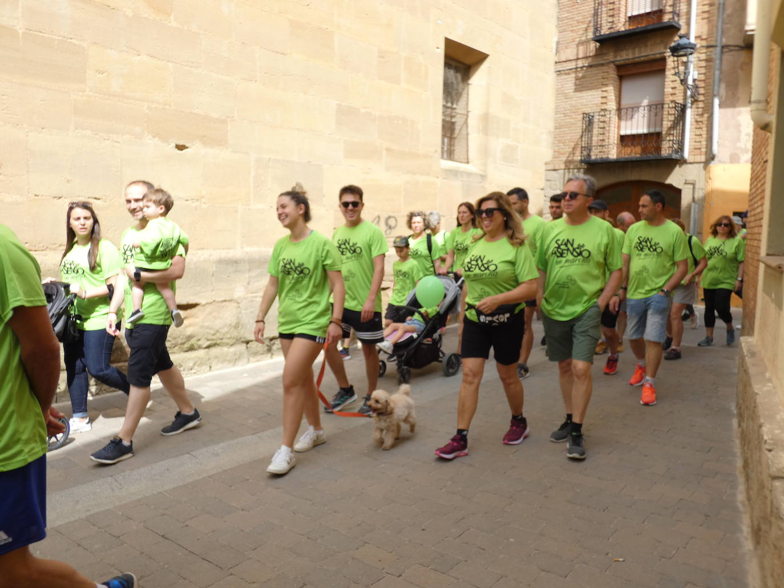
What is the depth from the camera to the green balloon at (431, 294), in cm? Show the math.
Opposite edges: (430, 275), (430, 308)
Real span across the view: about 34.5 cm
Span in the image = 308 - 275 = 33 px
Focal length: about 670 px
Distance from the camera = focal length * real span / span in the image = 670 * 34.5 / 33 = 700.5 cm
